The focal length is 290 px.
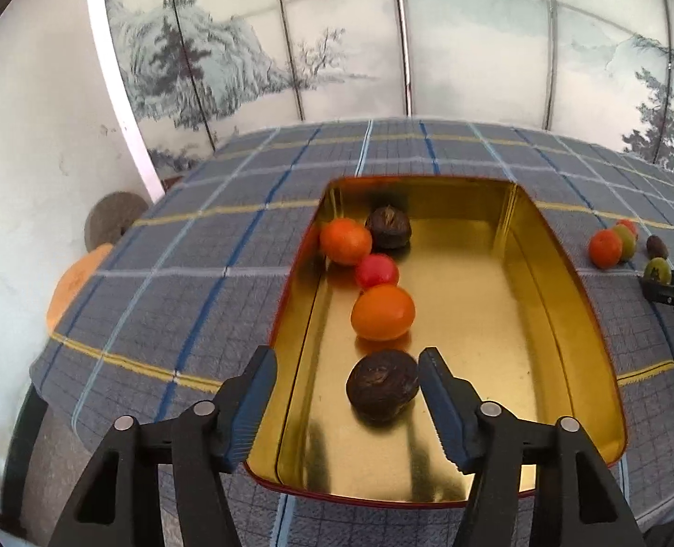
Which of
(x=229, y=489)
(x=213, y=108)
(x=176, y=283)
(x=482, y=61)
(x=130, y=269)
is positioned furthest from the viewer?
(x=213, y=108)

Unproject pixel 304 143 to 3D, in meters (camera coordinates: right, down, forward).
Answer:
(-0.059, -0.232, 0.477)

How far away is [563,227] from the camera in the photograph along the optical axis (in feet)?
0.769

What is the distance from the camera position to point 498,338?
0.552 ft

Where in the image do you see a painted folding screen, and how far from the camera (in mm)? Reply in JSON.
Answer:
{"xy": [344, 37], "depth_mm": 739}

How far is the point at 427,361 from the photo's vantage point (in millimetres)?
90

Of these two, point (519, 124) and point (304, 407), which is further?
point (519, 124)

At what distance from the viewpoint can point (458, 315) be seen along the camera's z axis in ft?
0.613

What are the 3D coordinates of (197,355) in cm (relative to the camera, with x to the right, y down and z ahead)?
(-10.4, 6.0, 19.1)

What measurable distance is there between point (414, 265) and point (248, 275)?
0.141 m

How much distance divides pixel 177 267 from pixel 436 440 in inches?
10.97

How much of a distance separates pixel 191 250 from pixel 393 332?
9.29 inches

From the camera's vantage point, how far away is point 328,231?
214 mm

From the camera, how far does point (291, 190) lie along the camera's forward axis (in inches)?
13.64

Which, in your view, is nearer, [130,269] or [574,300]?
[574,300]

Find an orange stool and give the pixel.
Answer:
[69, 287]

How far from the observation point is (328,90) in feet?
3.055

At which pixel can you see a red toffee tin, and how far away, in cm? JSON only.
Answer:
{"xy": [575, 287], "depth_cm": 13.2}

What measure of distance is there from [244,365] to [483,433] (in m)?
0.161

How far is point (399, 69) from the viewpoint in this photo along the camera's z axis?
2.412ft
